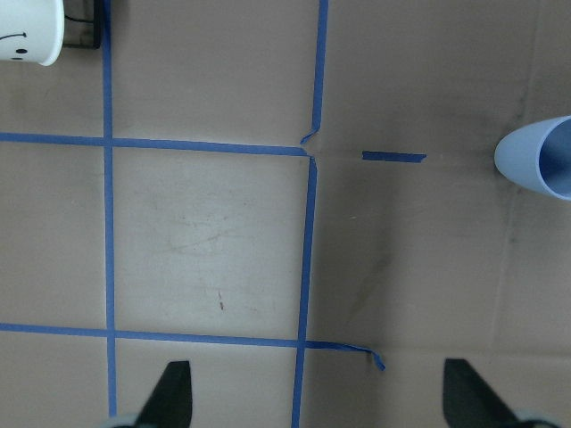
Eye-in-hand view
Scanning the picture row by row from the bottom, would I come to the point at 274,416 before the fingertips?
Yes.

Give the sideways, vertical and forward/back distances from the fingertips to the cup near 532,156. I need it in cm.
Looks like 21.7 cm to the right, 8.9 cm up and 23.5 cm forward.

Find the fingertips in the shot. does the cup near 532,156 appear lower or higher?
In the shot, the cup near 532,156 appears higher than the fingertips.

